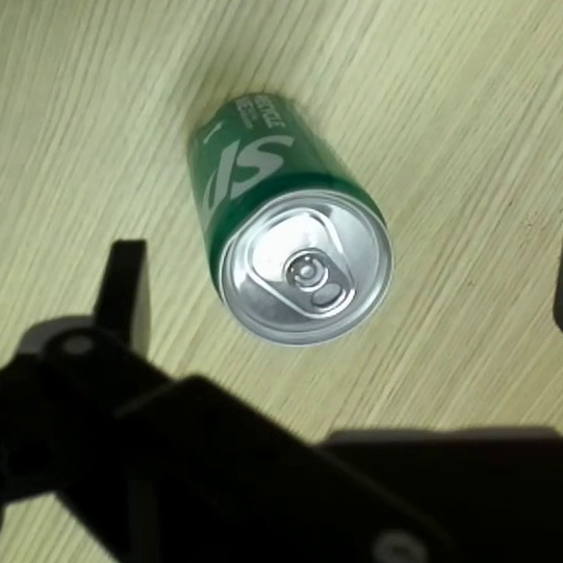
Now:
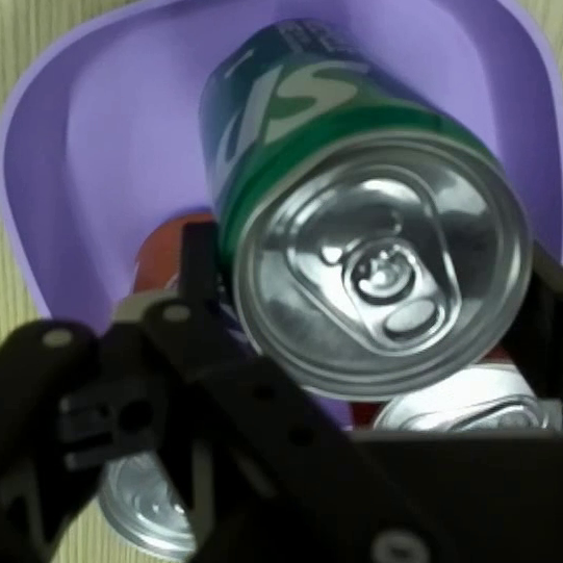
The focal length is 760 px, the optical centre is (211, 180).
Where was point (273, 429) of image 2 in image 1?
on the gripper
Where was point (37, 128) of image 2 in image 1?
out of view
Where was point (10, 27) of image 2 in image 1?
out of view
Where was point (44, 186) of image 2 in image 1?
out of view
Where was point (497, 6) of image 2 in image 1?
out of view
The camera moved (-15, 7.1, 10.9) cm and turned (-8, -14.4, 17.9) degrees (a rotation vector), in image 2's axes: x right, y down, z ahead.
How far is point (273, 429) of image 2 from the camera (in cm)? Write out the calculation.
Match in image 1: it moves with the camera, so can't triangulate
Depth by eye ≈ 8.6 cm
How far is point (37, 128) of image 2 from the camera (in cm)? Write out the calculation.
Match in image 1: out of view, so can't triangulate
Depth by eye ≈ 25.4 cm
